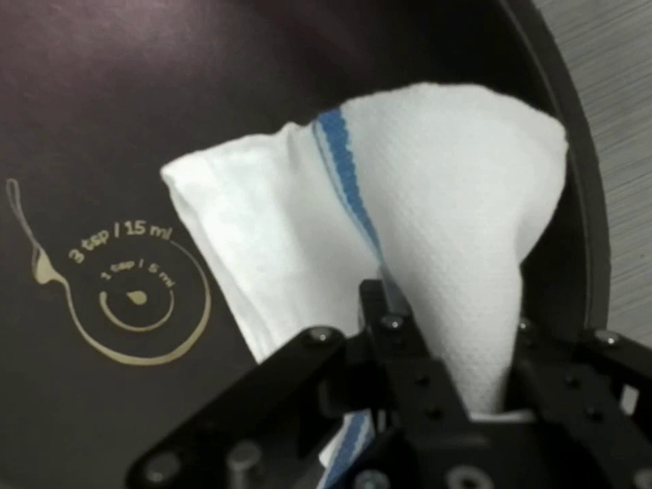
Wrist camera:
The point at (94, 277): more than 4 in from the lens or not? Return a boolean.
true
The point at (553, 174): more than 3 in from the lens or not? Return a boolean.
true
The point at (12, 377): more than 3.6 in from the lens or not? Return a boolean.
true
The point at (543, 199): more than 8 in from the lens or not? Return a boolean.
false
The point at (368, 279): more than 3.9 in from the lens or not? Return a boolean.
true
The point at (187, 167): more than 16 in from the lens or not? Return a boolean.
false
